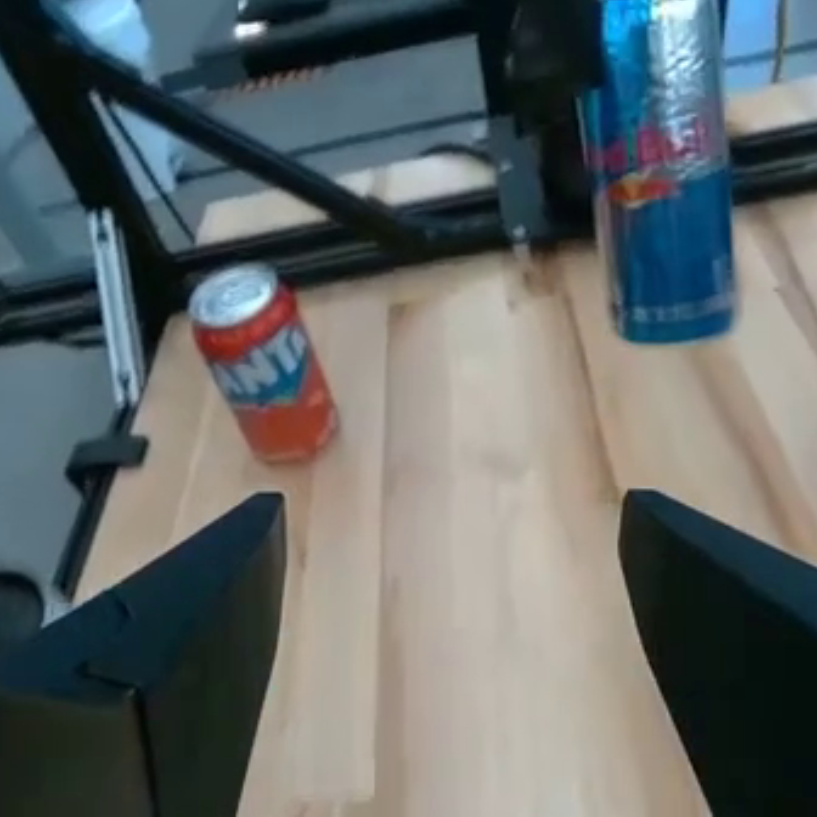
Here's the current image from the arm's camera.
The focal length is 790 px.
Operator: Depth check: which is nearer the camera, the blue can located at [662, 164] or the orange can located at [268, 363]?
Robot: That's the blue can.
